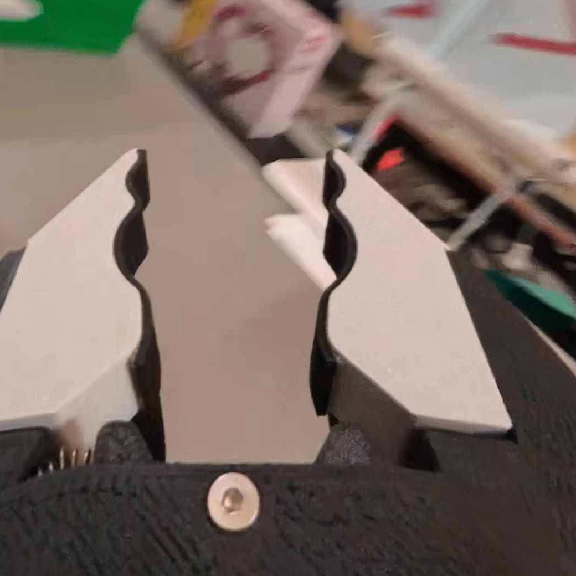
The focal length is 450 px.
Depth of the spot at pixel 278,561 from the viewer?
2 in.
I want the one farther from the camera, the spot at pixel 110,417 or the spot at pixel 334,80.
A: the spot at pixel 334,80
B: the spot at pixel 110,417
A: the spot at pixel 334,80
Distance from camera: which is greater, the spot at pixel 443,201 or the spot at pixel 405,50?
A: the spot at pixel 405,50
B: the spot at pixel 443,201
B: the spot at pixel 443,201
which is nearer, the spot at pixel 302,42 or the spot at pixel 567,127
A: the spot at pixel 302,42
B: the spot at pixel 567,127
B: the spot at pixel 567,127
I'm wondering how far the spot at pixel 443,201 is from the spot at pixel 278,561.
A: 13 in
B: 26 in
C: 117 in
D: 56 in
C: 117 in
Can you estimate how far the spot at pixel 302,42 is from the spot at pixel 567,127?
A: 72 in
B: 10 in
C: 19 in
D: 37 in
B: 10 in
